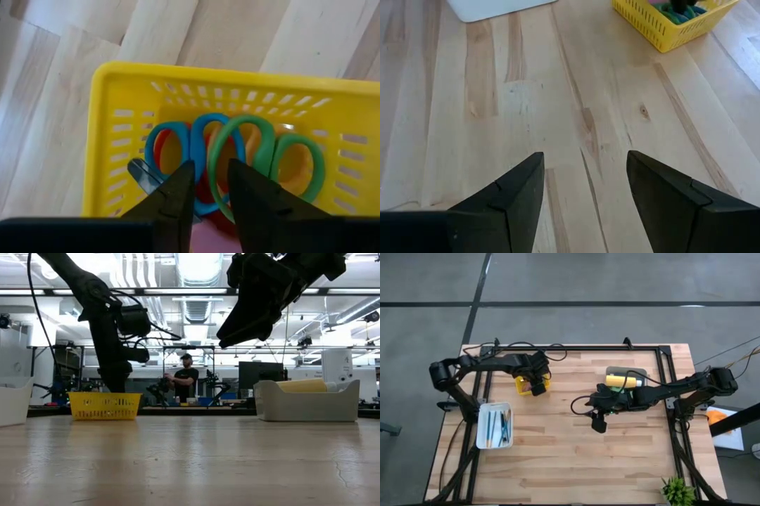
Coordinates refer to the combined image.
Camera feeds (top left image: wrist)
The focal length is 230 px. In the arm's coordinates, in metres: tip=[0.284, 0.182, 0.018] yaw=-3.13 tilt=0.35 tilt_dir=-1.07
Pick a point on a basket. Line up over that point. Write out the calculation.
Basket: pixel (125, 91)
Where the gripper would land: (211, 168)
Gap right in the picture: about -0.038 m
Gap up in the picture: about 0.035 m
Picture right, in the arm's axes = (cos(yaw), sin(yaw)) = (cos(-3.13), sin(-3.13)) = (-1.000, -0.012)
Picture up, in the arm's axes = (-sin(yaw), cos(yaw)) = (0.012, -1.000)
Move = gap right * picture right + gap up * picture up = -0.038 * (-1.000, -0.012) + 0.035 * (0.012, -1.000) = (0.038, -0.035) m
Goal = tip + move = (0.284, 0.182) + (0.038, -0.035) = (0.322, 0.147) m
Distance to move = sqrt(0.038^2 + (-0.035)^2) = 0.052 m
Lined up before moving (within 0.02 m)? 0.052 >= 0.02, so no
